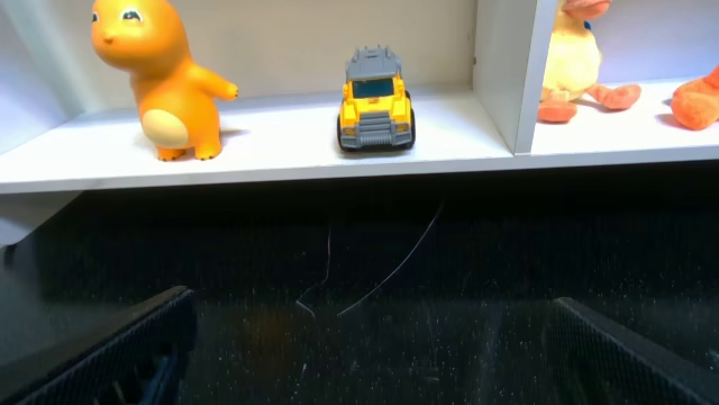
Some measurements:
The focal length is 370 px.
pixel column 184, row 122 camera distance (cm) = 31.0
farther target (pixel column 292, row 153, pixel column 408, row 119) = pixel column 292, row 153
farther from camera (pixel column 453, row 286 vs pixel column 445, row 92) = pixel column 445, row 92
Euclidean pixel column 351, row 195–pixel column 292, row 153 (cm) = 12.0
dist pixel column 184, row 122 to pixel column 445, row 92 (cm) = 27.8
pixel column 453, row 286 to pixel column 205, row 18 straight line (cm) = 40.9
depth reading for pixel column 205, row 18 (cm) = 43.1
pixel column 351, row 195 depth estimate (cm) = 42.7
